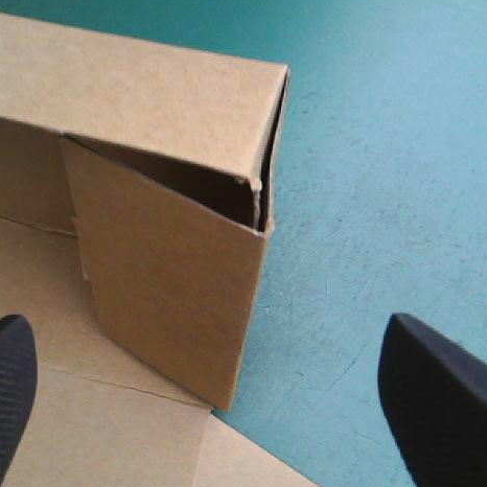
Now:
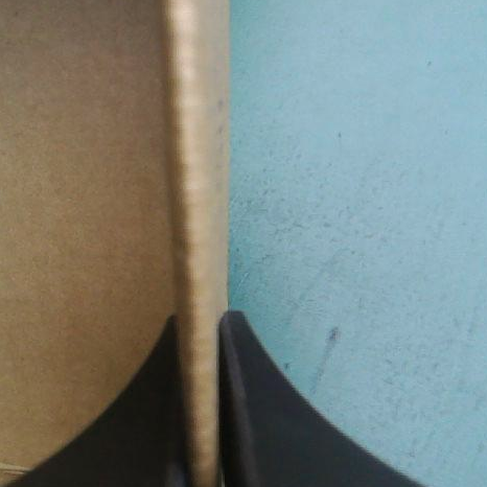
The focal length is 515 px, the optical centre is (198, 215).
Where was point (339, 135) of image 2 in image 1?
[473, 169]
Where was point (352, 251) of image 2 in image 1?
[480, 275]
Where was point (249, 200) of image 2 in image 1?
[382, 210]
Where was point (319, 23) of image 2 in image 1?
[461, 73]
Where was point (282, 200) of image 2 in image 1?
[415, 216]
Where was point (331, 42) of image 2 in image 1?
[471, 90]
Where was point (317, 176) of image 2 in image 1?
[450, 201]
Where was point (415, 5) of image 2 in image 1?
out of view
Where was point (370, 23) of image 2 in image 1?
out of view
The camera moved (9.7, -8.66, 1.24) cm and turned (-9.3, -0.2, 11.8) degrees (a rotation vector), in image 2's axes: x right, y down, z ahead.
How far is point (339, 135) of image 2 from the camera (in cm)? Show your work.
Same point in image 1: (473, 169)
Lens distortion: small
Without the rotation = (473, 169) rotated by (9.3, 0.2, -11.8) degrees = (461, 25)
Parallax in x = 461 - 339 = 122 px
Pixels from centre = 461 - 198 = 263 px
Depth = (focal length * move right - pixels from centre * move ahead) / parallax = (515 * 9.7 - 263 * 1.24) / 122 = (4995.5 - 326.12) / 122 = 4669.38 / 122 = 38.3 cm
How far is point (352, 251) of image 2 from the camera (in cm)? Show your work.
Same point in image 1: (480, 275)
Lens distortion: small
Without the rotation = (480, 275) rotated by (9.3, 0.2, -11.8) degrees = (481, 132)
Parallax in x = 481 - 352 = 129 px
Pixels from centre = 481 - 198 = 283 px
Depth = (focal length * move right - pixels from centre * move ahead) / parallax = (515 * 9.7 - 283 * 1.24) / 129 = (4995.5 - 350.92) / 129 = 4644.58 / 129 = 36.0 cm
